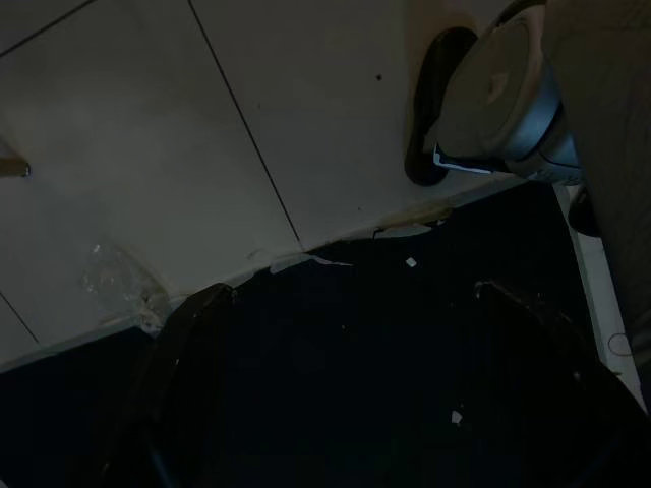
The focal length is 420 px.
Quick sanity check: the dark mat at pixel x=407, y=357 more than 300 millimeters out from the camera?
Yep.

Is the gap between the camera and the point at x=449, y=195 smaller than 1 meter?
Yep.

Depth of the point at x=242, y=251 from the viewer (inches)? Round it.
Around 27 inches.

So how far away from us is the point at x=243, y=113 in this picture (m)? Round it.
Around 0.59 meters.

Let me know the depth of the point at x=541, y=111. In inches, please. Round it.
Around 8 inches.

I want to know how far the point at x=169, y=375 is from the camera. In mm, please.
Around 71 millimeters.

